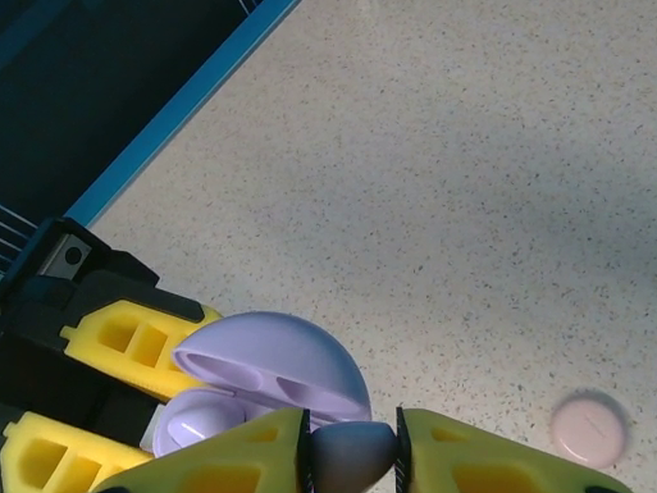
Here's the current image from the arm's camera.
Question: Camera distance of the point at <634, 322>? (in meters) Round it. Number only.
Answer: 0.38

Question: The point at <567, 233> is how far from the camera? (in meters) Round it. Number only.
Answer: 0.43

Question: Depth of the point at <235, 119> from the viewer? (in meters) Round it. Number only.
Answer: 0.65

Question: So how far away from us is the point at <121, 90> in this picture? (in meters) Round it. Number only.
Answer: 0.68

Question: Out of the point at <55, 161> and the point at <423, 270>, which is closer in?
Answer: point at <423, 270>

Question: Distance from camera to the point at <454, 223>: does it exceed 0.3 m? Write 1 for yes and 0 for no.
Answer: 1

